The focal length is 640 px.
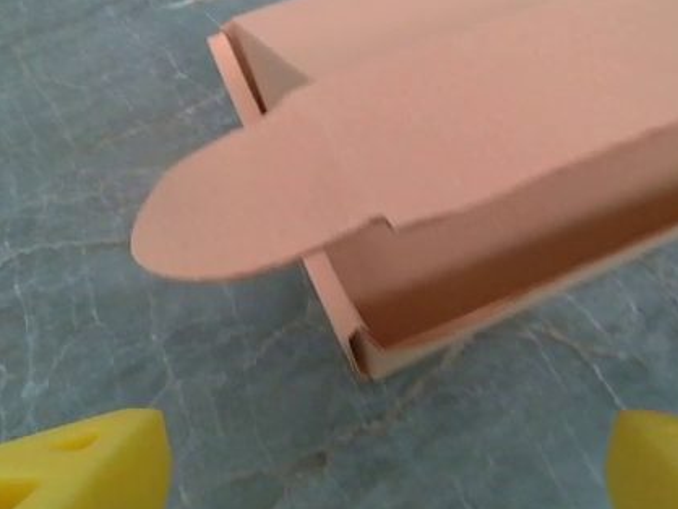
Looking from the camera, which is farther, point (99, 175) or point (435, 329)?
point (99, 175)

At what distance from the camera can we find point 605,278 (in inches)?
7.44

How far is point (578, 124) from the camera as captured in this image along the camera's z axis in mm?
85

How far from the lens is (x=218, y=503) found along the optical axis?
0.557 ft

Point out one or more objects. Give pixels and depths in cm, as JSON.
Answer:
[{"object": "paper box", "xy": [516, 122], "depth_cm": 8.8}]

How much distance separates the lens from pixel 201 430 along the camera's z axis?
0.178m

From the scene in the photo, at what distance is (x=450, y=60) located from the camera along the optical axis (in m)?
0.101

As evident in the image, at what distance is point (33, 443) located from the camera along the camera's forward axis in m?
0.083

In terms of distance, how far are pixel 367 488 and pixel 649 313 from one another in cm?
9.5

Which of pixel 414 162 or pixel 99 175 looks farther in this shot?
pixel 99 175

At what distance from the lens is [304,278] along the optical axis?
0.640 ft

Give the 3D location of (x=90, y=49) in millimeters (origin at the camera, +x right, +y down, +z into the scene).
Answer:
(-94, -77, 240)

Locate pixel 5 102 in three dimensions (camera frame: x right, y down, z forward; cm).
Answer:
(-11.9, -5.4, 23.1)

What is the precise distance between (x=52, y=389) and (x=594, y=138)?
16.2 cm

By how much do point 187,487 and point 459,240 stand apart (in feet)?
0.335

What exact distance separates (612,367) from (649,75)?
0.111 m

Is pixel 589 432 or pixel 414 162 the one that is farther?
pixel 589 432

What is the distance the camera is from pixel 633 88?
87 mm
